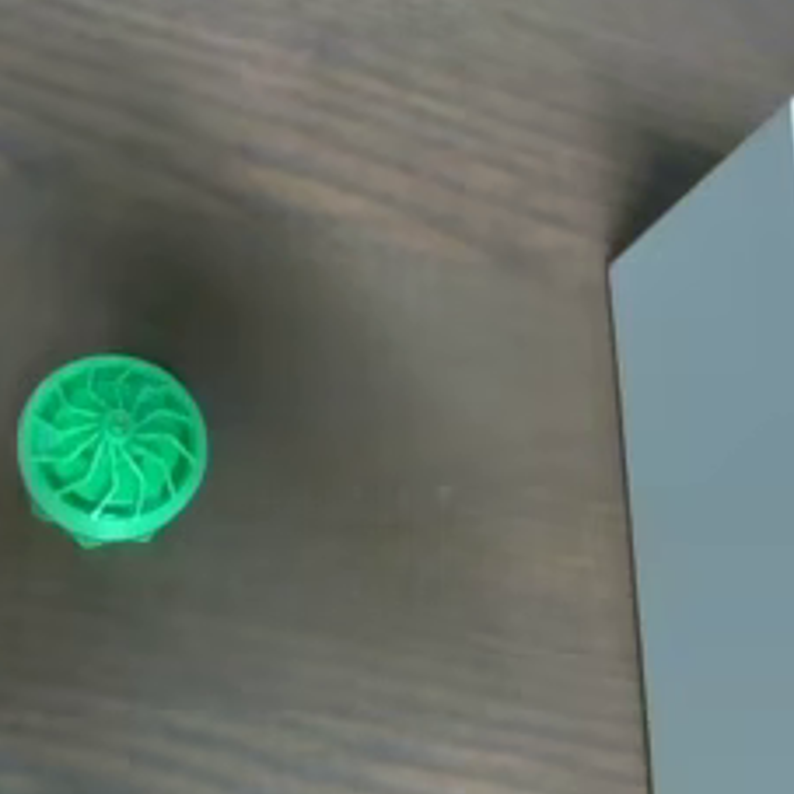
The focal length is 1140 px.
How about the green round toy at pixel (113,431), does it exceed 30 mm across? Reply YES or NO. -> YES
